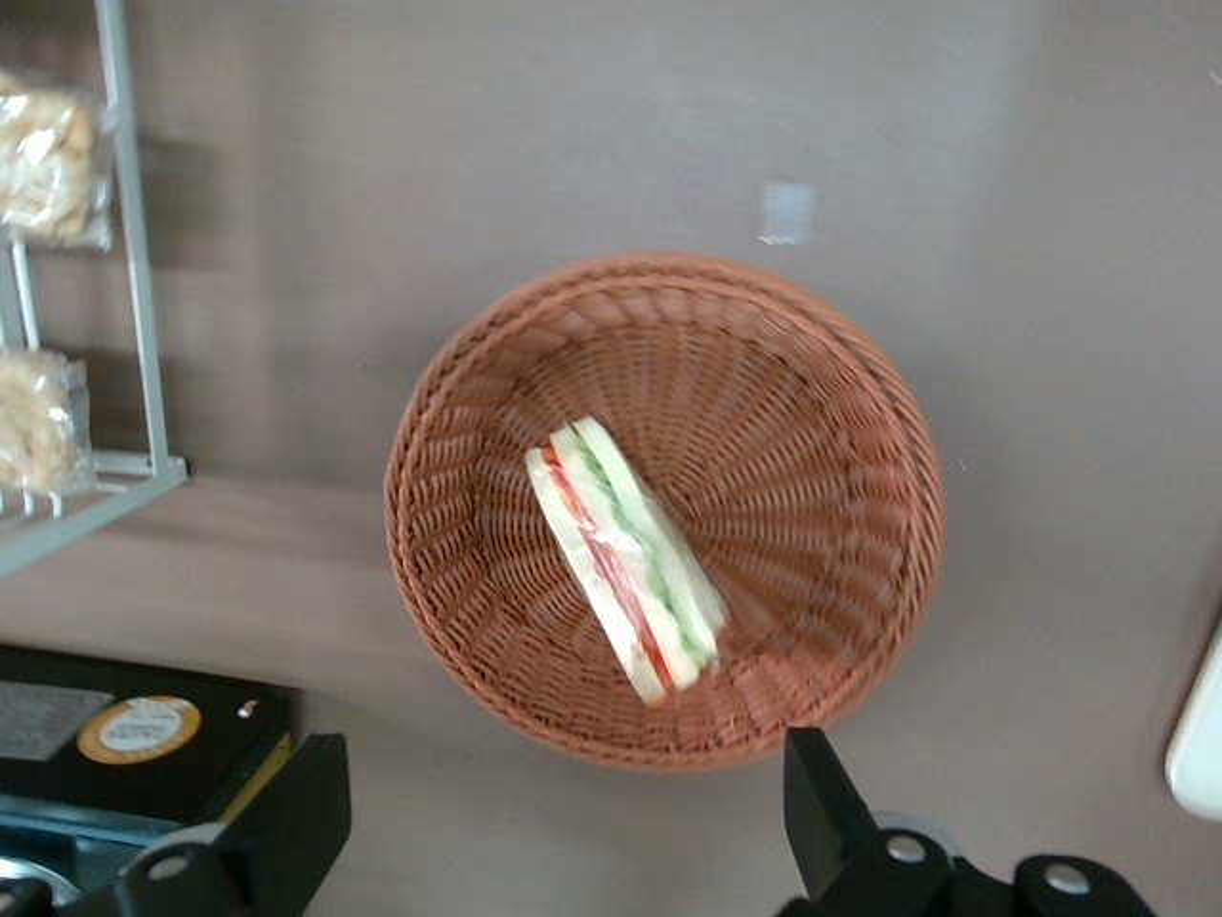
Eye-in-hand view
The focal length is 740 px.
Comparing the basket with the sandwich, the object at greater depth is the basket.
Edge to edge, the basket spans 29.3 centimeters.
